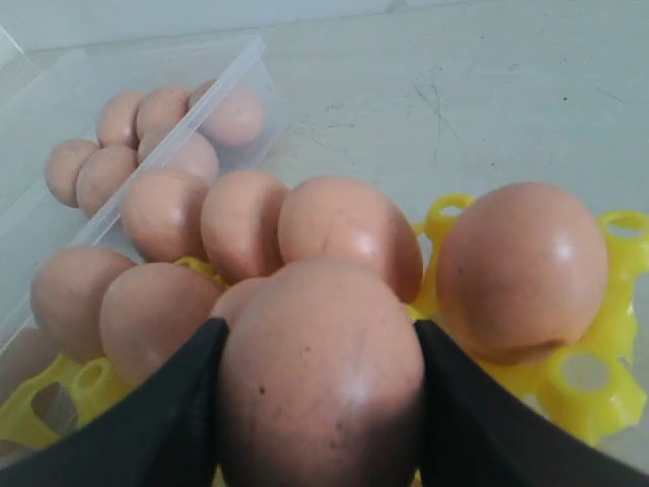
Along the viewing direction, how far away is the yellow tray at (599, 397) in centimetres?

11.4

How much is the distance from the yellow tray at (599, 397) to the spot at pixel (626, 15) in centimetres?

24.3

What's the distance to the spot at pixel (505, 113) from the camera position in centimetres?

26.0

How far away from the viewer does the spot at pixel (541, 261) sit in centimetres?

12.1

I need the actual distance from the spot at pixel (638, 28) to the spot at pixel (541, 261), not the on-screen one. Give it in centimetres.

21.1

